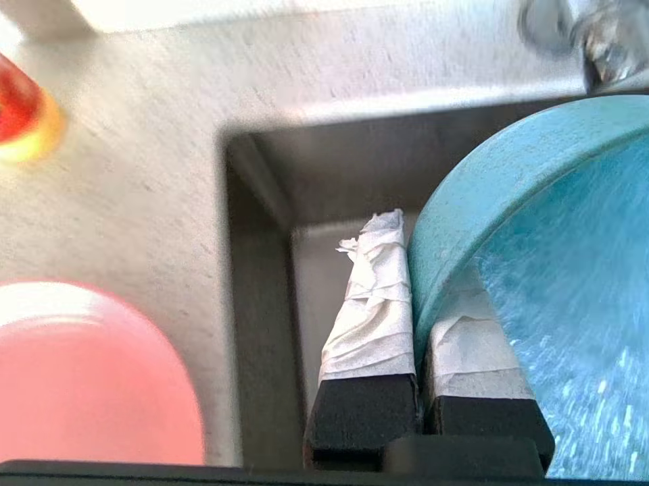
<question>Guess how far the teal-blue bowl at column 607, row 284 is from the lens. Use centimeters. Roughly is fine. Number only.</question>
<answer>12</answer>
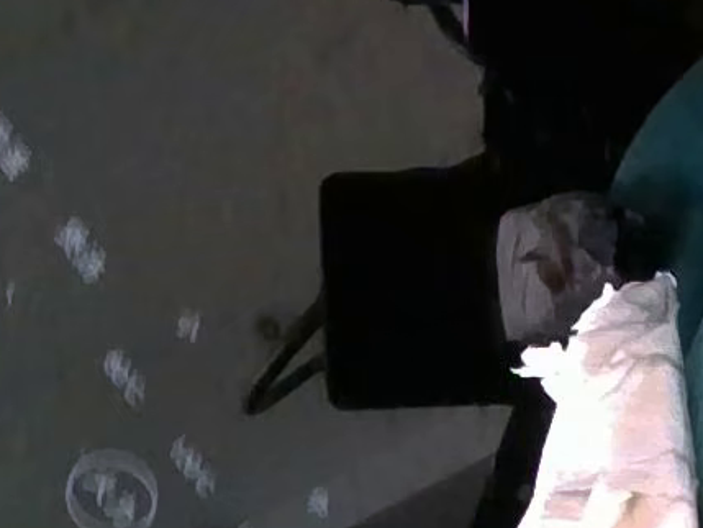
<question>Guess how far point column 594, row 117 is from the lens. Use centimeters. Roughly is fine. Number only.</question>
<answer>15</answer>
